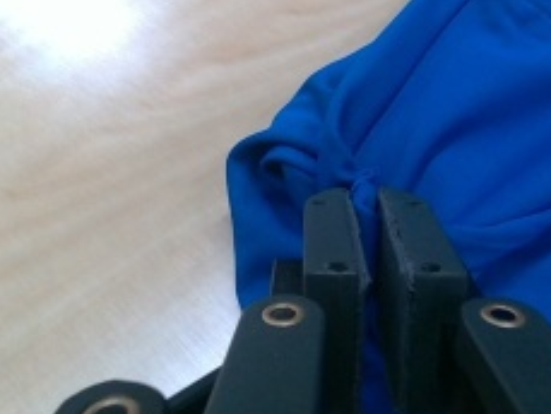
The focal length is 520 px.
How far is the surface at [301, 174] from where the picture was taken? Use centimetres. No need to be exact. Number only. 11
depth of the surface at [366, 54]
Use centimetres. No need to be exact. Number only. 13
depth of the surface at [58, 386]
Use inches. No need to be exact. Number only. 4
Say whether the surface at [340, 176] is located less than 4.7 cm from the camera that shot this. no
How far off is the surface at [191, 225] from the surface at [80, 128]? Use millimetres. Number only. 43
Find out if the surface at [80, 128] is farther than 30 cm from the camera no
